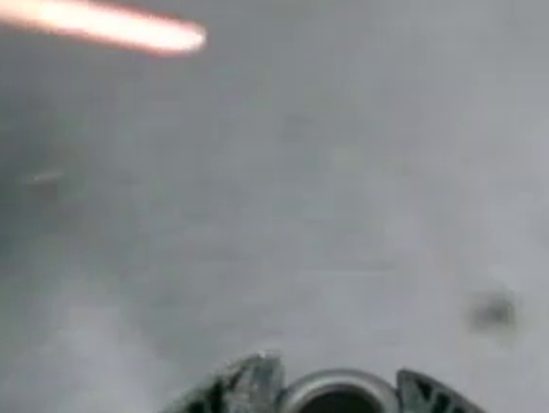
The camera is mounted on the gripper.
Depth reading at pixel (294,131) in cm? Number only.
25.0
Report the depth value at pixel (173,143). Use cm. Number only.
25.0
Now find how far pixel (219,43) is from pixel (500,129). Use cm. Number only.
8.4
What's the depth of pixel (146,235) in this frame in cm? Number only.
25.4
